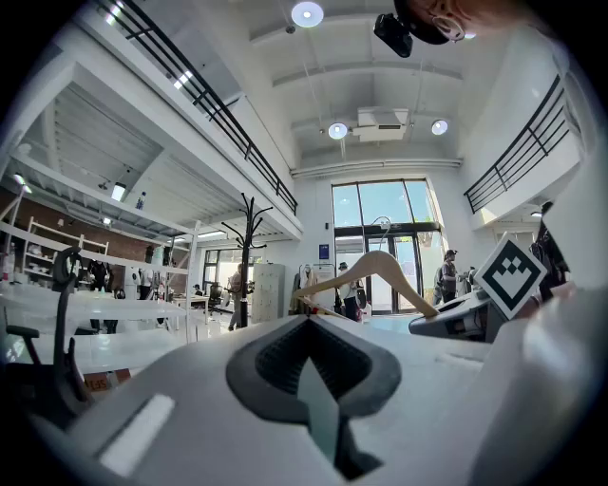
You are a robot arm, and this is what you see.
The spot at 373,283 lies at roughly 3.71 m from the camera.
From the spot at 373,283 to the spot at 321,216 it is 2.49 m.
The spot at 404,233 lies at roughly 3.77 m from the camera.
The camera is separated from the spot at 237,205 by 2.79 m.
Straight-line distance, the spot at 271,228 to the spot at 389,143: 4.82 m.
